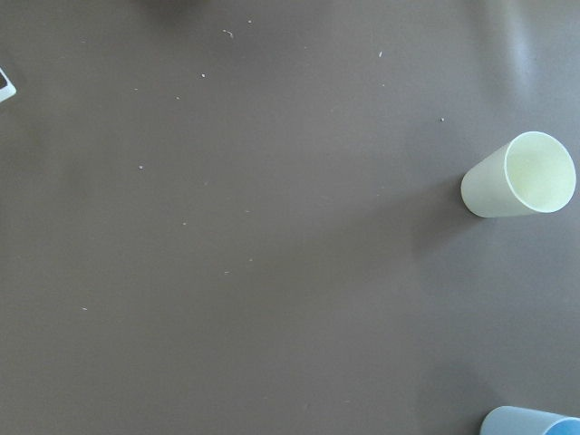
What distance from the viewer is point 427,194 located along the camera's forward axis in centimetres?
44.7

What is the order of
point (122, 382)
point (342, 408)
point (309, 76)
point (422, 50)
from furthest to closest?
point (422, 50), point (309, 76), point (342, 408), point (122, 382)

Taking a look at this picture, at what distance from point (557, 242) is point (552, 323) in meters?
0.091

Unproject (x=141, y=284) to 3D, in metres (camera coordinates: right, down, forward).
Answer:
(-0.131, 0.056, 0.371)

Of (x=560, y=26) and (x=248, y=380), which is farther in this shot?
(x=560, y=26)

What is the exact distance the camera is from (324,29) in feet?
1.492

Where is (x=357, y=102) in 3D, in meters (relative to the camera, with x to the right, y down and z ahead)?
(0.071, -0.124, 0.448)

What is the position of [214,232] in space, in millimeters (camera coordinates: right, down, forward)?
(-71, 12, 392)

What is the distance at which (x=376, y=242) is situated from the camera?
0.425 metres

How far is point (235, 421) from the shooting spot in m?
0.368

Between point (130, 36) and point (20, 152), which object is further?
point (130, 36)

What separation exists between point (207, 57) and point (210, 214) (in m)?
0.159

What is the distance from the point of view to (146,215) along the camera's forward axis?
38.2 centimetres

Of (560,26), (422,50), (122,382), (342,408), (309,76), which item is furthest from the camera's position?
(560,26)

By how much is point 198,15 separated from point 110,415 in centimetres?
38.1

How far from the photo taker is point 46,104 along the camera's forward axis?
1.245 ft

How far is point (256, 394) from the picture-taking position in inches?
14.77

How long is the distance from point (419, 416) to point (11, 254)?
395 millimetres

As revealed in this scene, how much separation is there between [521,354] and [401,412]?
0.146m

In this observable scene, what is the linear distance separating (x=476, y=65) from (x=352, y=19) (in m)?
0.155

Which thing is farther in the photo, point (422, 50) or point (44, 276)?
point (422, 50)

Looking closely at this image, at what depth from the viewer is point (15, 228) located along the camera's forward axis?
0.357m

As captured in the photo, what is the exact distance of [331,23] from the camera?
0.458 meters
